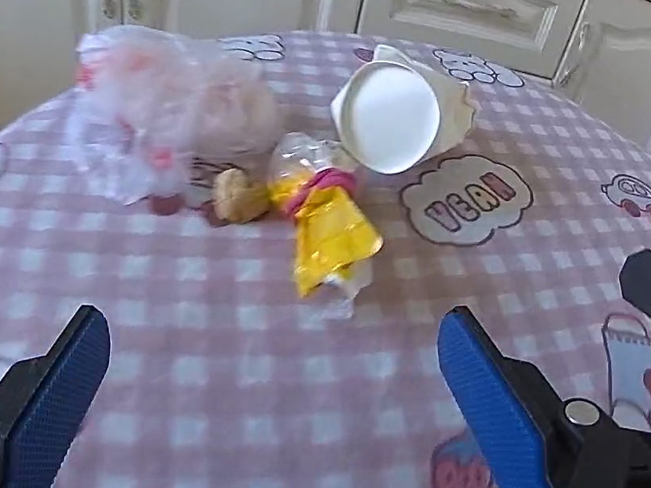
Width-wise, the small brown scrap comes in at 3 centimeters.
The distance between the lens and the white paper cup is 23 centimeters.
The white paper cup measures 6 centimeters across.
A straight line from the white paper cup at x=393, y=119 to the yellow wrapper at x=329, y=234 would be 7 centimeters long.
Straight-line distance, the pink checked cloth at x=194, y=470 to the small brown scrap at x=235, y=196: 12 centimeters.
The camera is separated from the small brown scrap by 23 centimeters.
